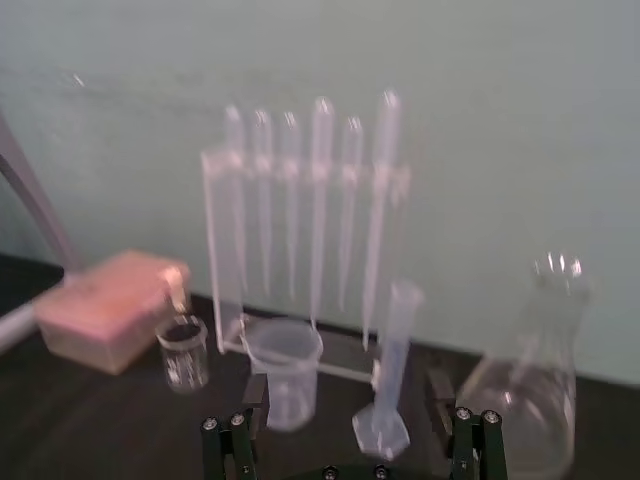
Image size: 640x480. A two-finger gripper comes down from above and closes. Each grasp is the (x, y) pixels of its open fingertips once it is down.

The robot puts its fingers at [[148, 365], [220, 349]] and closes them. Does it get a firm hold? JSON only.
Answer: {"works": false, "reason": "blocked"}

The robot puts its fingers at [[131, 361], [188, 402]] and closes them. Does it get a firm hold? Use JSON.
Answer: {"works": false, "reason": "slips"}

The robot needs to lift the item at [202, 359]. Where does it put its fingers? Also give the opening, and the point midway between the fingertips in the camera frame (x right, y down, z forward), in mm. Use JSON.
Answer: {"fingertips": [[153, 344], [218, 372]], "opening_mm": 73, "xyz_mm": [-121, 97, 340]}

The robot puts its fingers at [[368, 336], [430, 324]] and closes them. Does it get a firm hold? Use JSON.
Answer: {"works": true}

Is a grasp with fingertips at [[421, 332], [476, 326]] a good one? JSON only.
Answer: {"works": false, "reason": "finger_hits_object"}

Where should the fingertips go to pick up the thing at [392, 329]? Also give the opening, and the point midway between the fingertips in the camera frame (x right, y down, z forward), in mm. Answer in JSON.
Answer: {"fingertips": [[368, 309], [432, 350]], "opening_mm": 55, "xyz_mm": [49, 55, 262]}

